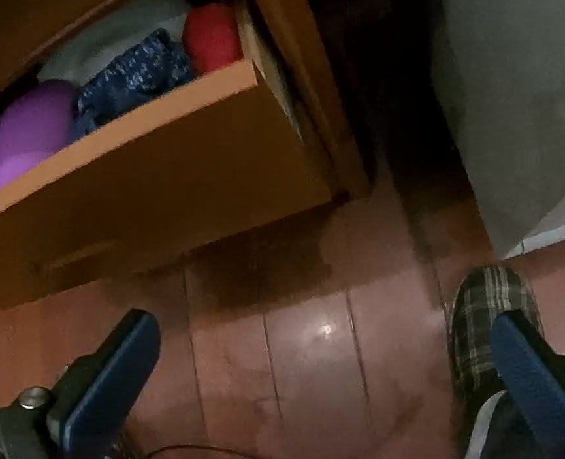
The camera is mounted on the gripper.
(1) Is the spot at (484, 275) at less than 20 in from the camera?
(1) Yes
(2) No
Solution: 1
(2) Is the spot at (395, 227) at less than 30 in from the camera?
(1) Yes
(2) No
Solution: 1
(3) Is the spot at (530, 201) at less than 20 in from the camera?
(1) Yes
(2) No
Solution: 1
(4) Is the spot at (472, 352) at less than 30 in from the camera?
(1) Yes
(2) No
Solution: 1
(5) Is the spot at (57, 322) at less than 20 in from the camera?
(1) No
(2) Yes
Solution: 1
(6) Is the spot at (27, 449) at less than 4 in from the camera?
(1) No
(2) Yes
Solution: 2
